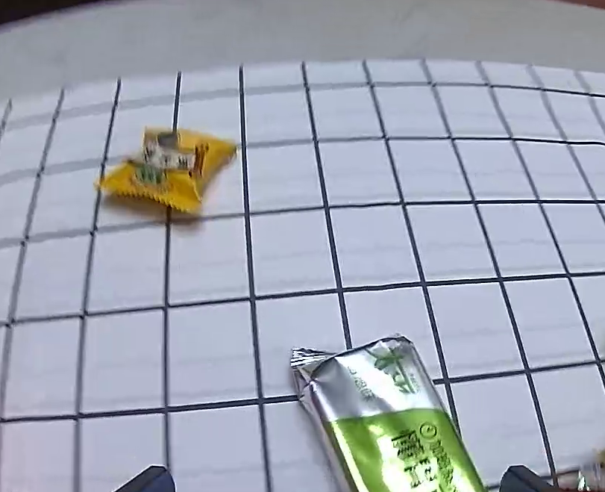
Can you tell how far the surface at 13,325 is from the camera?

0.230 m

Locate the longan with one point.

The camera can't see the longan from here.

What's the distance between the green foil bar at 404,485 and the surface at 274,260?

0.117 m

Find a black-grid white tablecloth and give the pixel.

494,231

